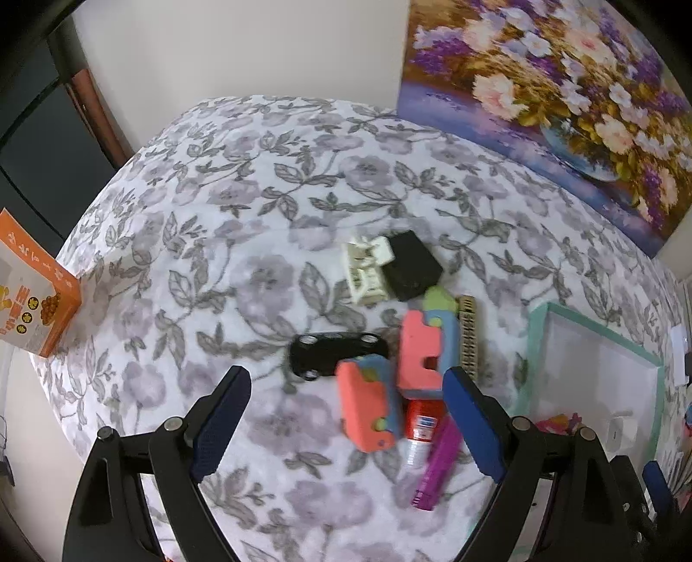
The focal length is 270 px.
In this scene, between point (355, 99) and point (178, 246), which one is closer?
point (178, 246)

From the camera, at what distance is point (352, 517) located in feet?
0.518

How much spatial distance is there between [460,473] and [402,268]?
0.597 feet

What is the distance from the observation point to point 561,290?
231 mm

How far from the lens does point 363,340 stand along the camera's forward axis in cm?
19.0

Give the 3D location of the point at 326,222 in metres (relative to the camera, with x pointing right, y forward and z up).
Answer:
(-0.019, 0.271, 0.078)

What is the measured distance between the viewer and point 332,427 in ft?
0.627

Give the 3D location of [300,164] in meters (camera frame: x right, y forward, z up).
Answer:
(-0.058, 0.315, 0.174)

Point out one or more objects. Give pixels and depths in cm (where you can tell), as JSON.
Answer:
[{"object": "black toy car", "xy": [329, 355], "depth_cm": 18.8}, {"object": "floral bedspread", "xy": [225, 268], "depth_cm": 25.0}, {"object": "magenta stick", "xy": [437, 463], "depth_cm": 16.8}, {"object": "black box", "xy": [411, 264], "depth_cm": 21.7}, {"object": "red tube", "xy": [422, 426], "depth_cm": 17.3}, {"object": "orange carton", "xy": [35, 294]}]

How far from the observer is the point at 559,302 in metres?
0.226

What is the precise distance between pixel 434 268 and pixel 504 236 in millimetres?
121

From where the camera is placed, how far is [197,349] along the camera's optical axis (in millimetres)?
217

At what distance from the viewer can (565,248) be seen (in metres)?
0.247

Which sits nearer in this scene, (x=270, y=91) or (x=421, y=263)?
(x=421, y=263)

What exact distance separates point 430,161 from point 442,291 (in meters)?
0.203

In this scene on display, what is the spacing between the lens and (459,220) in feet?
0.830

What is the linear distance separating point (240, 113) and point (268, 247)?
360 millimetres

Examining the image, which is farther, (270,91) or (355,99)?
(270,91)
